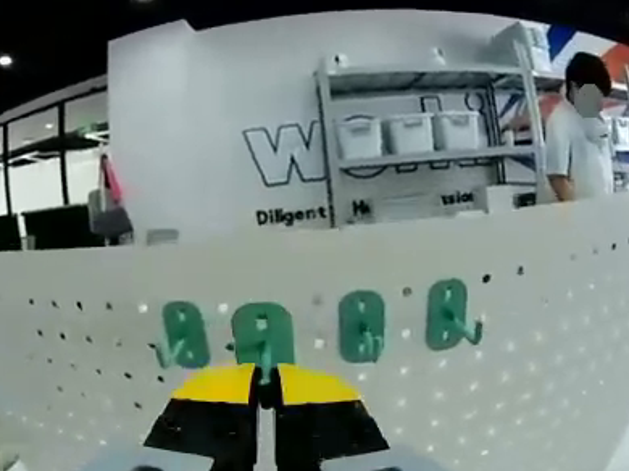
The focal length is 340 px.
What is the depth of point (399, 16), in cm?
241.7
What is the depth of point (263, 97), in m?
2.558
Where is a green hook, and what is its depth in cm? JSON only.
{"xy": [262, 336], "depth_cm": 13.2}
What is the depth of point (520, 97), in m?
2.285
